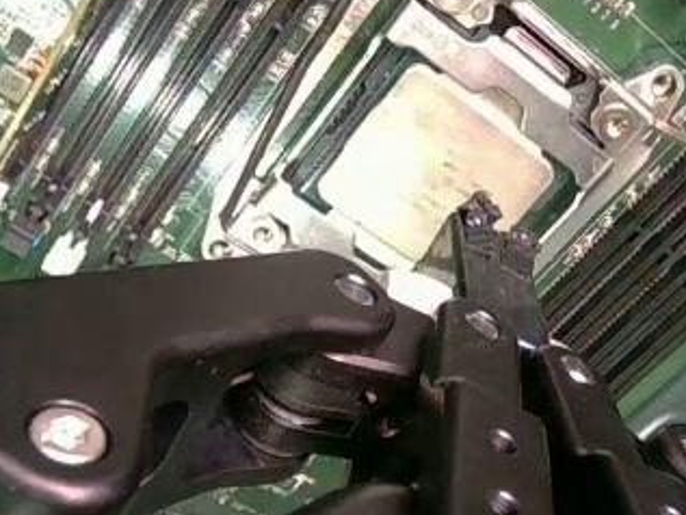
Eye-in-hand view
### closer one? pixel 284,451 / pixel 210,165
pixel 284,451

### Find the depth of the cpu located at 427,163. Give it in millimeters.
191 millimetres

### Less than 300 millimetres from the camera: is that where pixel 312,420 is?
yes

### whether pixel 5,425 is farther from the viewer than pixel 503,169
no

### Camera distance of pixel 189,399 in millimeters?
96 millimetres

